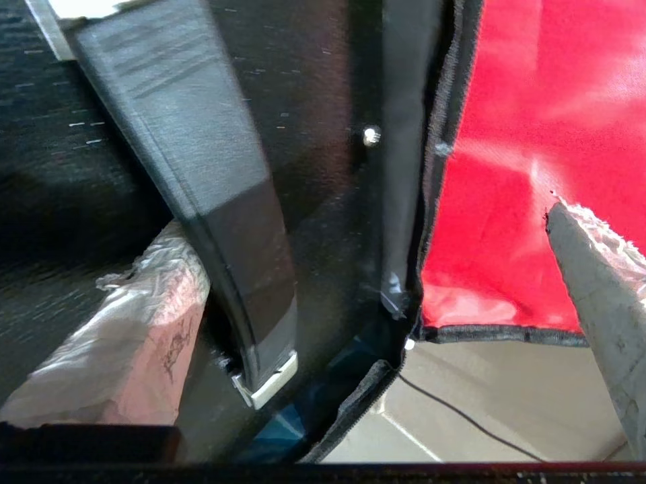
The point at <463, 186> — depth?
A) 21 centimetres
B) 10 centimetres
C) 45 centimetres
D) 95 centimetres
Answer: A) 21 centimetres
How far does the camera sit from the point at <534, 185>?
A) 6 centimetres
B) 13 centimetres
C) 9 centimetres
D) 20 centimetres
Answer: D) 20 centimetres
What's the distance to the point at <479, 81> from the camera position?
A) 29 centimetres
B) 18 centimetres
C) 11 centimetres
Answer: B) 18 centimetres
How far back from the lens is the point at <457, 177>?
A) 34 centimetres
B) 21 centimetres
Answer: B) 21 centimetres
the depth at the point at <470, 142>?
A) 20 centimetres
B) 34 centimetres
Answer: A) 20 centimetres
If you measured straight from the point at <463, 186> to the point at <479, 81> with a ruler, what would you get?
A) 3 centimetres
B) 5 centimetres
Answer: B) 5 centimetres
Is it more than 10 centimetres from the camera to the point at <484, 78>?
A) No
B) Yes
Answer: B) Yes
